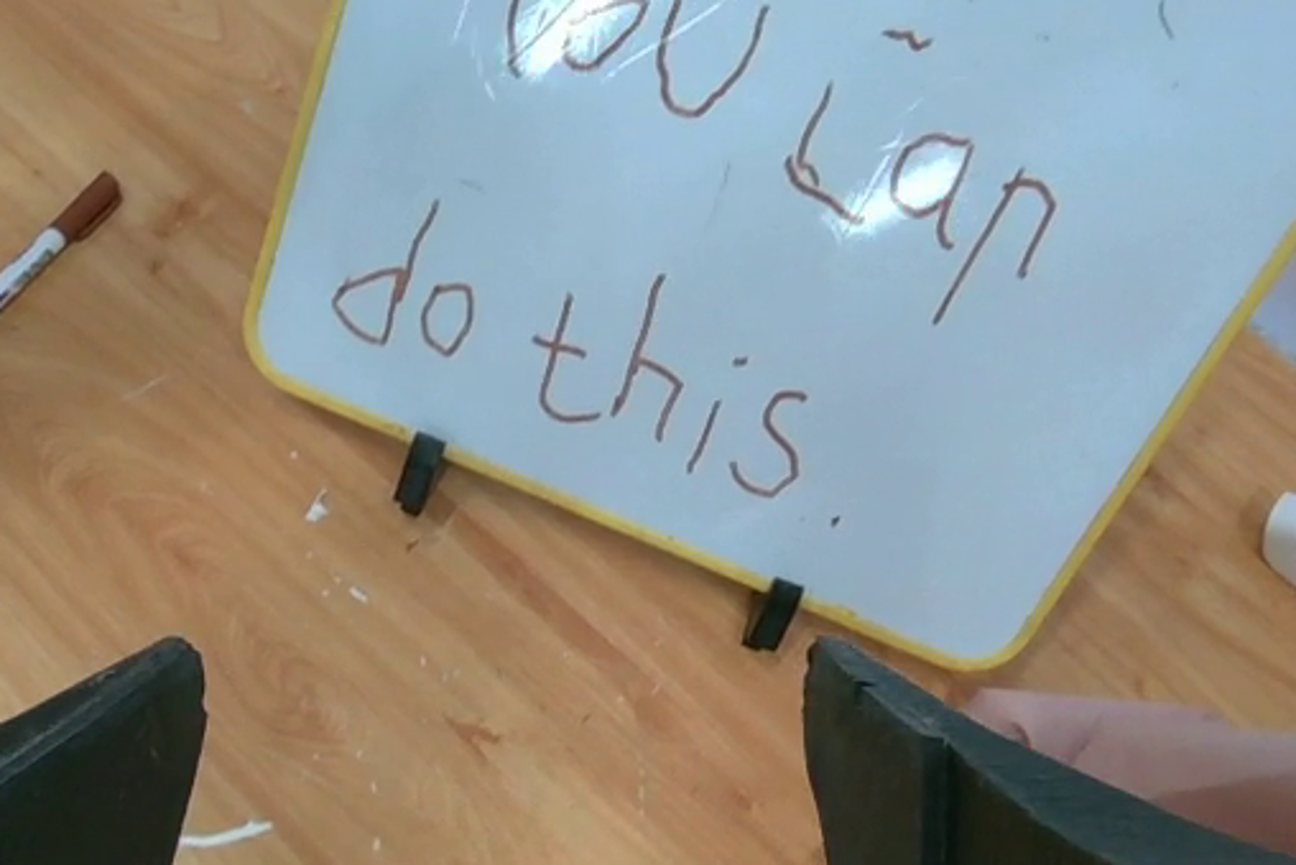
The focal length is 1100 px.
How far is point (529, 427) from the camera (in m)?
0.446
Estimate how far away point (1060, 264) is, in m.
0.392
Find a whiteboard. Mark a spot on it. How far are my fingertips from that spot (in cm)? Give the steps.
Where the fingertips would meet: at (501, 664), depth ~ 14.9 cm
Whiteboard: at (1108, 248), depth ~ 38.7 cm
Forward = object depth - fingertip depth = 38.7 - 14.9 = 23.8 cm
Right of the fingertips ~ 20.6 cm
Down from the fingertips ~ -11.6 cm
Total distance = sqrt(forward**2 + right**2 + down**2) = sqrt(23.8**2 + 20.6**2 + (-11.6)**2) = 33.5 cm
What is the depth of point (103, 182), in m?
0.505
